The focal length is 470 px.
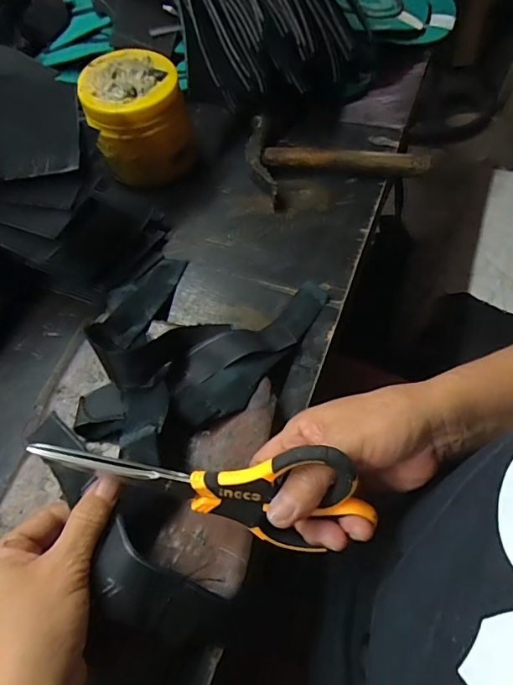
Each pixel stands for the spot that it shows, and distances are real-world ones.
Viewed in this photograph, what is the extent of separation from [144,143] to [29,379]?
0.24 m

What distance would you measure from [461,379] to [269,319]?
174 millimetres

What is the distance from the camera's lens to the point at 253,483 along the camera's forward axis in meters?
0.27

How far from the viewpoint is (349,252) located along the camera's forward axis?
0.45m

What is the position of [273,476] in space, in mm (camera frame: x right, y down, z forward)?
(10, 74, 264)

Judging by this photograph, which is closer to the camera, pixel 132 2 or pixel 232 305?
pixel 232 305

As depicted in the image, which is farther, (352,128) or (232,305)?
(352,128)

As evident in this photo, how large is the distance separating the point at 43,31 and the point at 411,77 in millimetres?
472

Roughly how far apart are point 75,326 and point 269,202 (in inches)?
8.84

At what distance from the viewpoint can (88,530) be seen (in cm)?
26.4

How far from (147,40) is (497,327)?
593 mm

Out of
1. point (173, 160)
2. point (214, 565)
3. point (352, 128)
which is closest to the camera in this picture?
point (214, 565)

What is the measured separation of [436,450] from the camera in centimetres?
28.3

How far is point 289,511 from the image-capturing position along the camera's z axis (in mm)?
256

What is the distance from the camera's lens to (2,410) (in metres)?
0.38

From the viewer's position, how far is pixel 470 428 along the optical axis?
286 millimetres

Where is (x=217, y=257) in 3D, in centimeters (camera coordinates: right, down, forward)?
(-3.7, -8.1, 45.1)

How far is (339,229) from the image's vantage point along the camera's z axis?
1.509 feet

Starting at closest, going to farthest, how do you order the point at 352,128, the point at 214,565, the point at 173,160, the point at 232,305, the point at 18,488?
the point at 214,565 → the point at 18,488 → the point at 232,305 → the point at 173,160 → the point at 352,128

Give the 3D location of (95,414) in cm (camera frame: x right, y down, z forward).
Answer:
(-11.4, 5.1, 33.5)

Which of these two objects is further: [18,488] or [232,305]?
[232,305]

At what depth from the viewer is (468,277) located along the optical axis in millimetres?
684

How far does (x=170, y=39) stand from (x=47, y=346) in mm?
402
